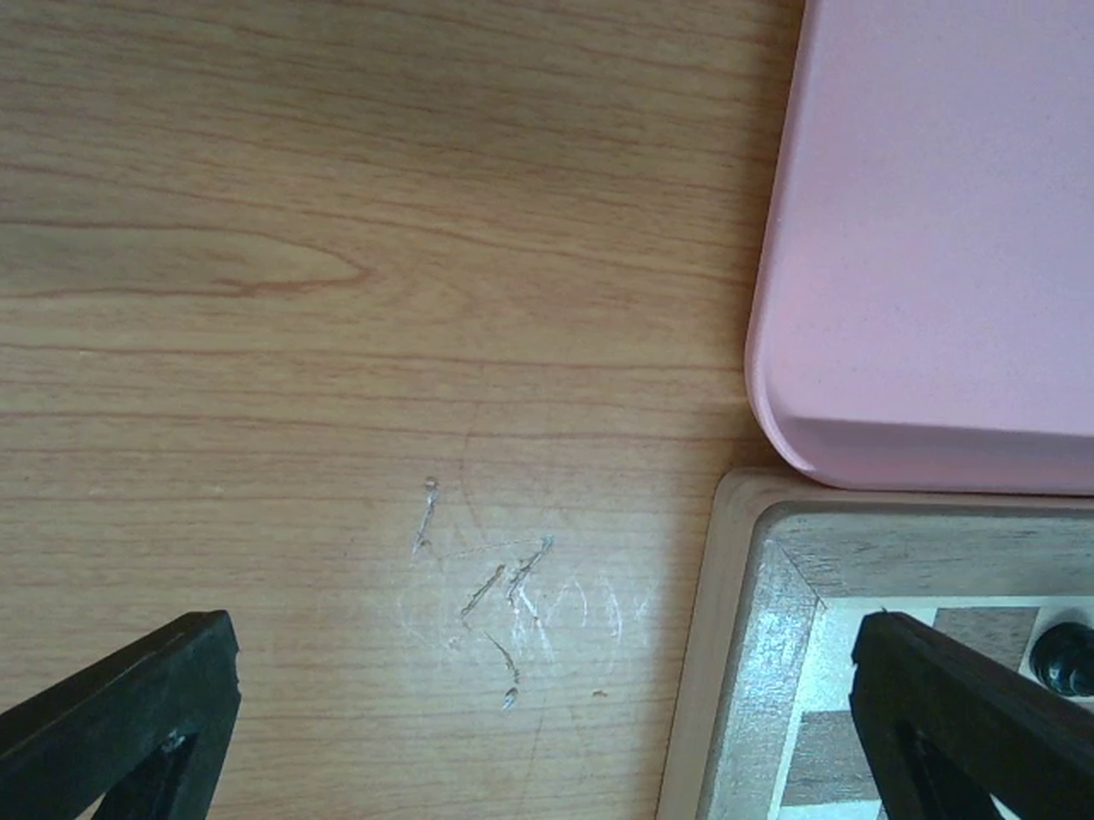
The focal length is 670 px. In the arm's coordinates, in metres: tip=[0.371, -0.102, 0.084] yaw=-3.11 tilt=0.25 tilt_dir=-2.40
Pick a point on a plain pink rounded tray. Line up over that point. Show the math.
Plain pink rounded tray: pixel (920, 333)
Spot straight below the gripper: (490, 477)
Error right in the picture ~ 0.109 m
Error up in the picture ~ 0.033 m
Picture right, in the arm's axes = (cos(yaw), sin(yaw)) = (cos(-3.11), sin(-3.11)) = (-1.000, -0.032)
Picture up, in the arm's axes = (-sin(yaw), cos(yaw)) = (0.032, -1.000)
Move = error right * picture right + error up * picture up = 0.109 * (-1.000, -0.032) + 0.033 * (0.032, -1.000) = (-0.108, -0.036) m
New position = tip + move = (0.371, -0.102) + (-0.108, -0.036) = (0.263, -0.138) m
Length of the move = sqrt((-0.108)**2 + (-0.036)**2) = 0.114 m
Lined up before the move (within 0.02 m)? 0.114 >= 0.02, so no
